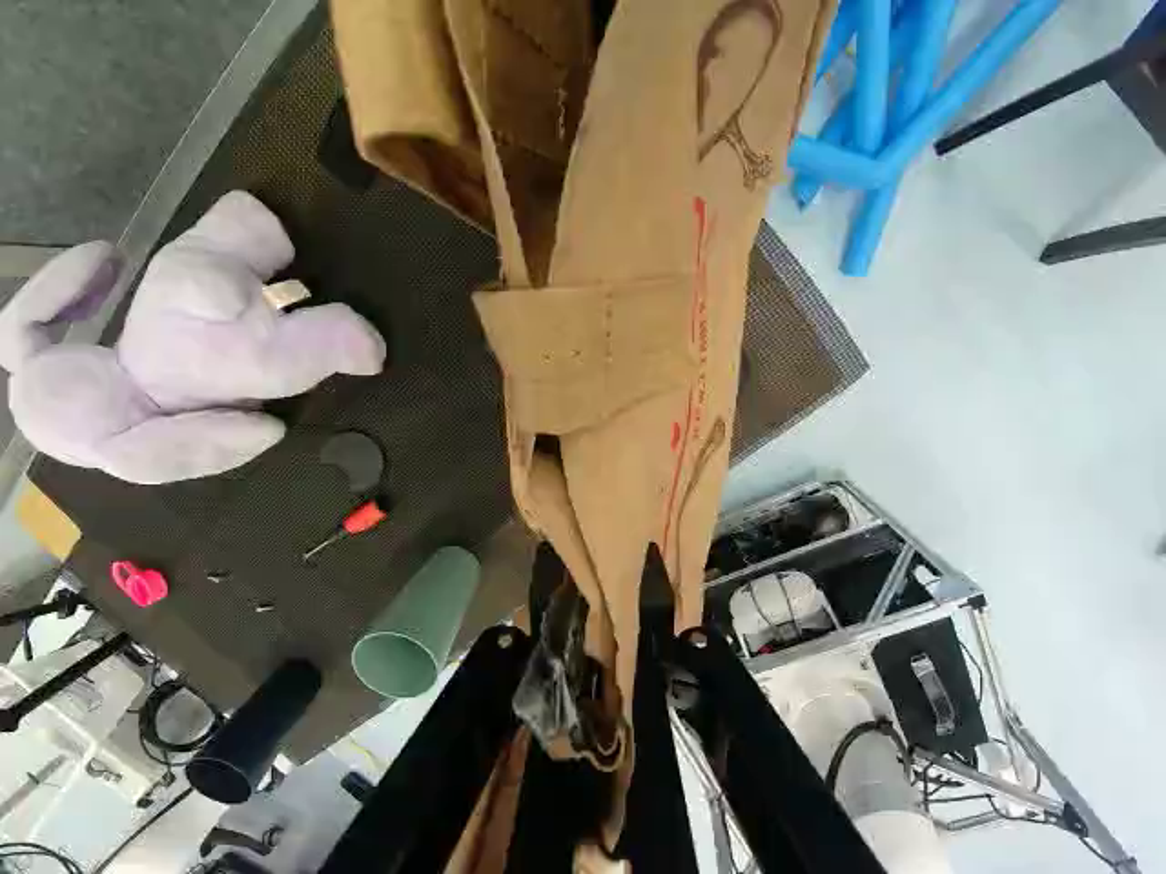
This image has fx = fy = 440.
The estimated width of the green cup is 3 inches.
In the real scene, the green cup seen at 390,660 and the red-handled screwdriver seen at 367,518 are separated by 7 inches, point to point.
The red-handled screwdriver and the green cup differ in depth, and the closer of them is the green cup.
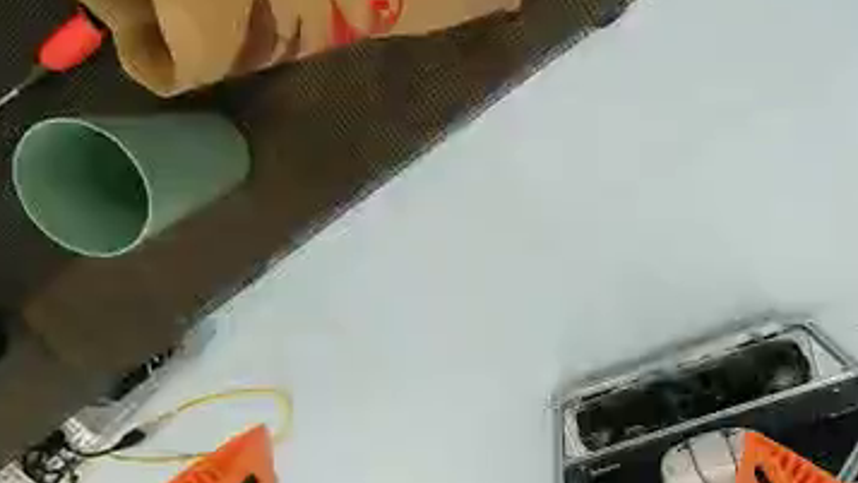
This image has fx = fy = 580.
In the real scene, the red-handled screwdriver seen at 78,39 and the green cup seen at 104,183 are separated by 6 inches, point to point.
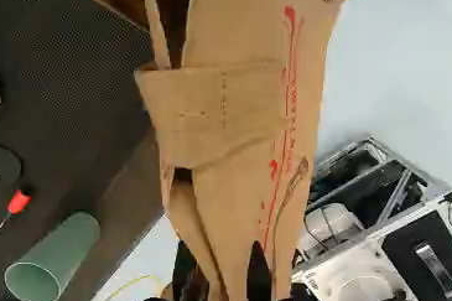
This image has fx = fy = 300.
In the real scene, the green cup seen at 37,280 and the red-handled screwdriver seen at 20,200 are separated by 7 inches, point to point.
